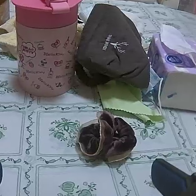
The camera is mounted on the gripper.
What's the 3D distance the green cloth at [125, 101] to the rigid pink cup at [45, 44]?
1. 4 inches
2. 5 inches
2. 5 inches
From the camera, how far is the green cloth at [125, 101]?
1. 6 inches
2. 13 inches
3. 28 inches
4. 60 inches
2. 13 inches
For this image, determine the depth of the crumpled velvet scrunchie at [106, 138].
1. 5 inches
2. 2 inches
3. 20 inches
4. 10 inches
4. 10 inches
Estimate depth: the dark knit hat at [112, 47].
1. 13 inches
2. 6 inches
1. 13 inches
